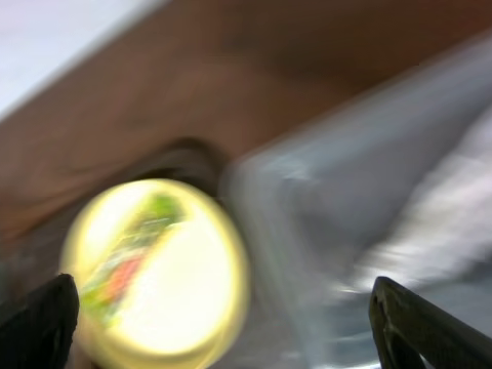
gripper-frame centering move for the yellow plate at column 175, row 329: left by 0.043 m, then down by 0.187 m
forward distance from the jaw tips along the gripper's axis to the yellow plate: 0.157 m
